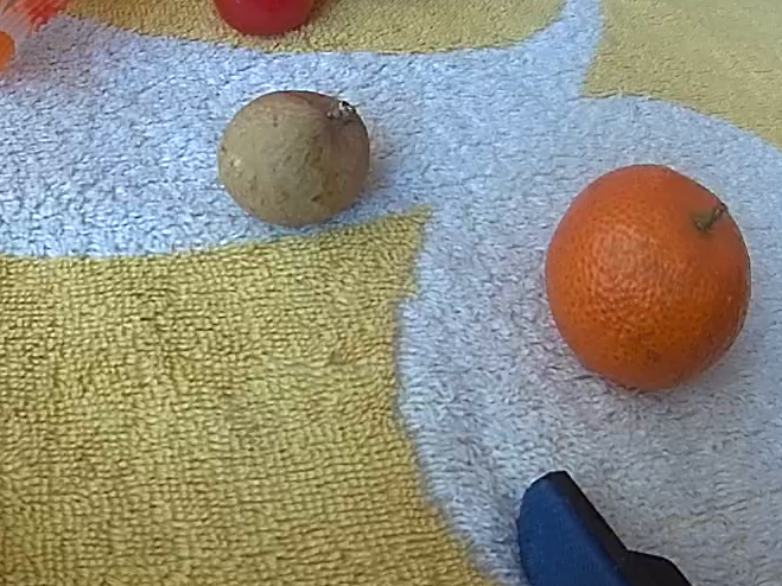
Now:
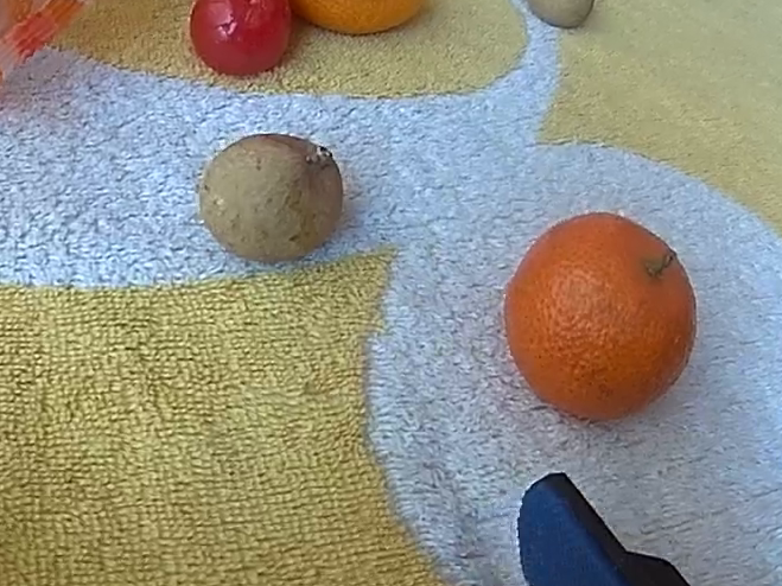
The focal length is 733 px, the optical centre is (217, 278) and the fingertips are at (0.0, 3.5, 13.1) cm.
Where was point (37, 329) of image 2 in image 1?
[51, 301]
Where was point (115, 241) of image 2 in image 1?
[133, 208]
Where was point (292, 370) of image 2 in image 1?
[317, 339]
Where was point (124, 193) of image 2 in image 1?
[143, 160]
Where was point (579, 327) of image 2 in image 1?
[623, 287]
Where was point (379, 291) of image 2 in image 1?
[411, 254]
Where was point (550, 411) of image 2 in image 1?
[595, 380]
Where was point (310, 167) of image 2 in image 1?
[331, 123]
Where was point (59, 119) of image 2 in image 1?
[78, 87]
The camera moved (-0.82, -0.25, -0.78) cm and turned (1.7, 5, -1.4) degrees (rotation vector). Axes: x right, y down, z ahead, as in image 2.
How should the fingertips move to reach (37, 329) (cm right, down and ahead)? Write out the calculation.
Match in image 1: (51, 301)
Lens distortion: small
With the camera's turn undone = (51, 301) rotated by (-1.7, -5, 1.4) degrees = (-19, 319)
Shift in x = -19 - 37 = -56 px
Pixels from centre = -19 - 217 = -236 px
Depth = (focal length * move right - pixels from centre * move ahead) / shift = (733 * (-0.82) - (-236) * (-0.78)) / (-56) = (-601.06 - 184.08) / (-56) = -785.14 / (-56) = 14.0 cm
Right of the camera = (x - centre x) * depth / focal length = (37 - 217) * 14.0 / 733 = -3.4 cm
Down from the camera = (y - centre y) * depth / focal length = (329 - 278) * 14.0 / 733 = 1.0 cm
From the fingertips = (right, down, depth) - fingertips = (-3.4, 1.0, 14.0) - (0.0, 3.5, 13.1) = (-3.4, -2.5, 0.9) cm
Would the fingertips close on that exact spot? no
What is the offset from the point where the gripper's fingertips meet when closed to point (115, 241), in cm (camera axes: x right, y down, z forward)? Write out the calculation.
Match in image 1: (133, 208)
Lens distortion: small
With the camera's turn undone = (133, 208) rotated by (-1.7, -5, 1.4) degrees = (69, 226)
Shift in x = 69 - 115 = -46 px
Pixels from centre = 69 - 217 = -148 px
Depth = (focal length * move right - pixels from centre * move ahead) / shift = (733 * (-0.82) - (-148) * (-0.78)) / (-46) = (-601.06 - 115.44) / (-46) = -716.5 / (-46) = 15.6 cm
Right of the camera = (x - centre x) * depth / focal length = (115 - 217) * 15.6 / 733 = -2.2 cm
Down from the camera = (y - centre y) * depth / focal length = (241 - 278) * 15.6 / 733 = -0.8 cm
From the fingertips = (right, down, depth) - fingertips = (-2.2, -0.8, 15.6) - (0.0, 3.5, 13.1) = (-2.2, -4.3, 2.5) cm
Would the fingertips close on that exact spot? no
